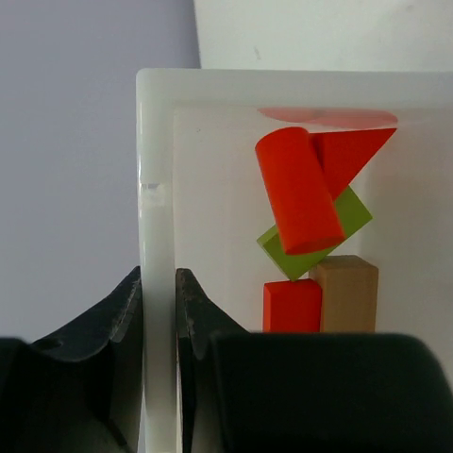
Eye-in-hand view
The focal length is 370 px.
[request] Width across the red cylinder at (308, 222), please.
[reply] 0.9 in
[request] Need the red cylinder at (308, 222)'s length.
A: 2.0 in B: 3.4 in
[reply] A
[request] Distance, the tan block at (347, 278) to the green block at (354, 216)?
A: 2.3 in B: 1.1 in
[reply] B
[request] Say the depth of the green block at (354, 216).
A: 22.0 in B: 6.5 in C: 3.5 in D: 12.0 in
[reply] B
